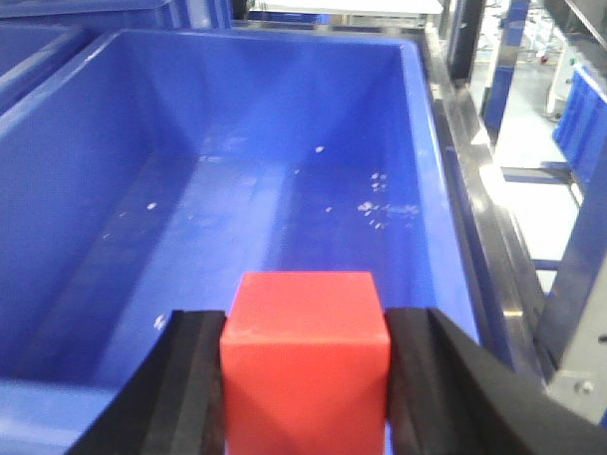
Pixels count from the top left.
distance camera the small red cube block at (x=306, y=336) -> 9.3 cm
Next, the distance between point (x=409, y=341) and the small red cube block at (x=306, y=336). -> 2.0 cm
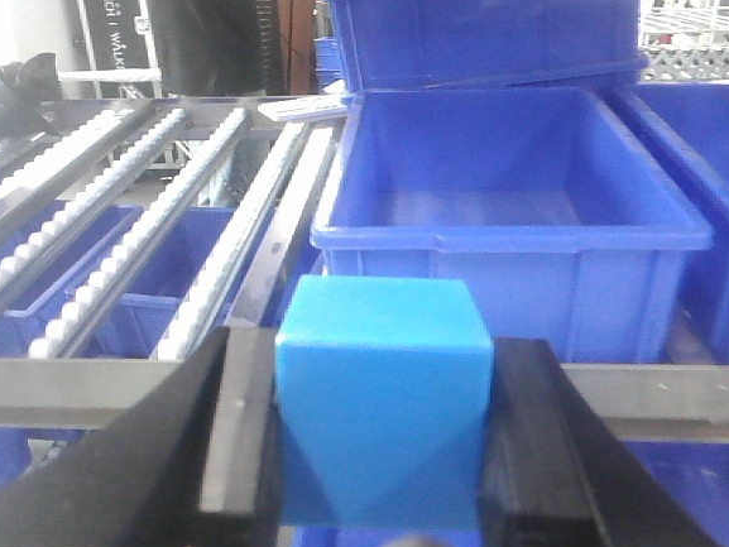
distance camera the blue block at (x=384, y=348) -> 9.3 cm
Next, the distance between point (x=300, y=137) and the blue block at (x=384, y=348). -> 119.0 cm
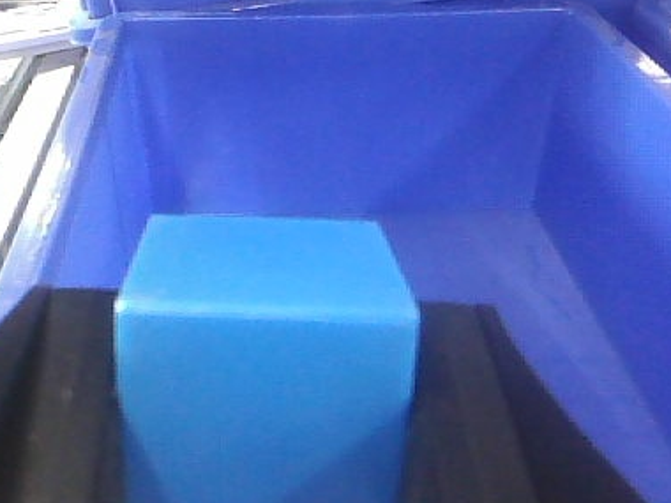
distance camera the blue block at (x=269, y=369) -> 9.9 cm
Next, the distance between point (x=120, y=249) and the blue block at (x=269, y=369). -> 44.0 cm
